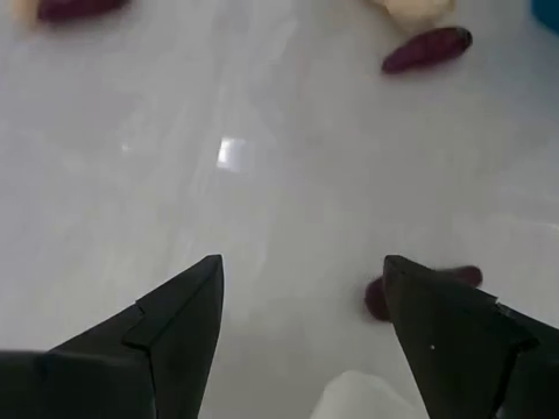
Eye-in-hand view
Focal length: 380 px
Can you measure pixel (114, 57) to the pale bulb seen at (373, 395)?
0.227m

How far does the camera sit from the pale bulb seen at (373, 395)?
0.168m

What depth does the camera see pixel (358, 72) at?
0.233m

